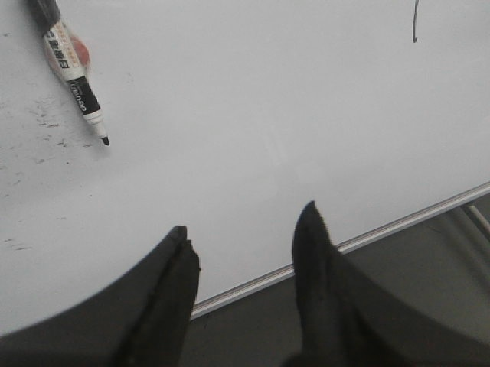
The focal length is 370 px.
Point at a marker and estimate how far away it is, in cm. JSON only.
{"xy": [87, 99], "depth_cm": 28.9}
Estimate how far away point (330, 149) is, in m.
0.407
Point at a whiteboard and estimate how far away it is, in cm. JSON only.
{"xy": [253, 108], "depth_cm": 36.2}
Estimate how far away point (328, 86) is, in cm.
37.9
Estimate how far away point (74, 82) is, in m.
0.282
